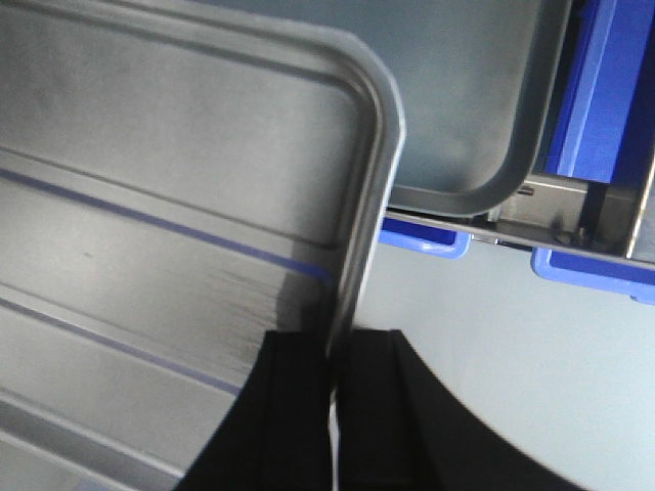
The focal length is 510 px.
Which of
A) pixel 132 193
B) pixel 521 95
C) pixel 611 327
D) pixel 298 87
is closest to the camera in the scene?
pixel 298 87

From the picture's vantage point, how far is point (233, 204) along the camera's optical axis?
0.455 feet

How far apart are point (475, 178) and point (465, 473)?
0.735 feet

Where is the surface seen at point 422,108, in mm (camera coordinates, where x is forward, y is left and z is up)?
(271, -51, 64)

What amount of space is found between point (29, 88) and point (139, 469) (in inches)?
4.87

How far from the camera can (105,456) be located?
0.17 metres

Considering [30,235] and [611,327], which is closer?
[30,235]

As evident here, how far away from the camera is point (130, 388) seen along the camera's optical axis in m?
0.16

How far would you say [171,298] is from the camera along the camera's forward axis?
150 millimetres

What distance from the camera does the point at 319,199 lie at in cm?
13.1

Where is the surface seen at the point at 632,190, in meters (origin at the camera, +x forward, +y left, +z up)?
(0.252, -0.151, 0.018)

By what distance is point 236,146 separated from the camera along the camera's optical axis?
0.14 metres

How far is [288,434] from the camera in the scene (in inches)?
3.15

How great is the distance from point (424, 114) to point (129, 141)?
171mm

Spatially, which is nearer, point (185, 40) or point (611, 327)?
point (185, 40)

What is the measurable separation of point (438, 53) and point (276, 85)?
16.7cm

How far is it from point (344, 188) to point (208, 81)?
0.05 m

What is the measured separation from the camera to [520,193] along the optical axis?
27.5 centimetres

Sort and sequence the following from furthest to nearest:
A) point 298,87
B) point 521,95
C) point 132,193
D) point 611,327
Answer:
point 611,327, point 521,95, point 132,193, point 298,87

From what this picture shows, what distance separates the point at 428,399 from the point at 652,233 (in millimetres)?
202

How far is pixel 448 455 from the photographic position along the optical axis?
0.226 feet

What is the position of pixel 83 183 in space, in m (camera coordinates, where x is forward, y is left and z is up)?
(0.151, 0.072, 0.013)

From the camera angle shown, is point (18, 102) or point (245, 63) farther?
point (18, 102)
